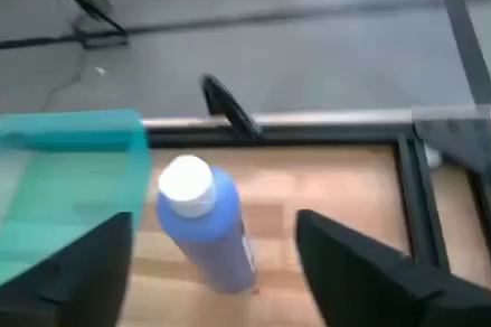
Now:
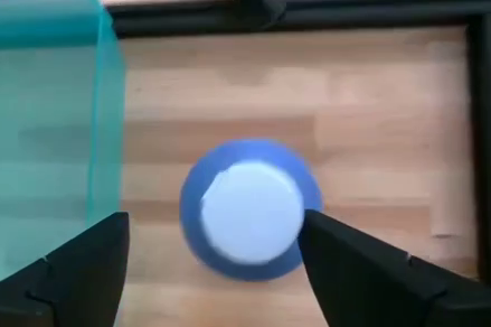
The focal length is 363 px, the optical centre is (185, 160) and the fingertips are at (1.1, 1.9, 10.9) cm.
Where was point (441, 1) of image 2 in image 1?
[369, 130]
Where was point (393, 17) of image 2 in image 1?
[339, 139]
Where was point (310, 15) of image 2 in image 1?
[280, 136]
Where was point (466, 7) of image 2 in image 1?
[386, 134]
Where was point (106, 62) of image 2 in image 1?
[137, 160]
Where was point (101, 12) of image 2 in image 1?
[139, 124]
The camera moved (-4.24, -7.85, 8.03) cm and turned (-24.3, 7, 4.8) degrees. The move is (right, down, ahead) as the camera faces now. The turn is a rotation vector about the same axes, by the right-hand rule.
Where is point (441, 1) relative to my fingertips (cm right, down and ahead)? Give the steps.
Match in image 1: (369, 130)
Lens distortion: small
Without the rotation = (369, 130) rotated by (24.3, -7, -4.8) degrees = (327, -50)
Disparity in x = 327 - 441 = -114 px
Pixels from centre = 327 - 185 = 142 px
Depth = (focal length · move right - pixels from centre · move ahead) / disparity = (363 · (-4.24) - 142 · 8.03) / (-114) = (-1539.12 - 1140.26) / (-114) = -2679.38 / (-114) = 23.5 cm
Right of the camera ≈ 16.8 cm
Down from the camera ≈ -10.4 cm
From the fingertips = (right, down, depth) - fingertips = (16.8, -10.4, 23.5) - (1.1, 1.9, 10.9) = (15.7, -12.3, 12.6) cm
Between the fingers? no
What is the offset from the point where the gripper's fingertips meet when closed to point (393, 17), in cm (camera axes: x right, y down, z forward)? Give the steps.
Match in image 1: (339, 139)
Lens distortion: small
Without the rotation = (339, 139) rotated by (24.3, -7, -4.8) degrees = (295, -38)
Disparity in x = 295 - 393 = -98 px
Pixels from centre = 295 - 185 = 110 px
Depth = (focal length · move right - pixels from centre · move ahead) / disparity = (363 · (-4.24) - 110 · 8.03) / (-98) = (-1539.12 - 883.3) / (-98) = -2422.42 / (-98) = 24.7 cm
Right of the camera ≈ 14.3 cm
Down from the camera ≈ -9.9 cm
From the fingertips = (right, down, depth) - fingertips = (14.3, -9.9, 24.7) - (1.1, 1.9, 10.9) = (13.2, -11.8, 13.8) cm
Between the fingers? no
